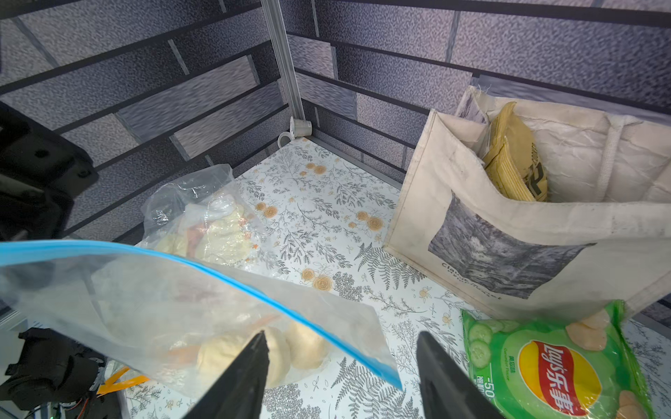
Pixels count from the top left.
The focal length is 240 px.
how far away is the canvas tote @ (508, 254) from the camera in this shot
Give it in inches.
12.5
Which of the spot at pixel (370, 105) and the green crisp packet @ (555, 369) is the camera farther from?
spot at pixel (370, 105)
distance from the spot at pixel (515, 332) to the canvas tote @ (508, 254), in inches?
4.7
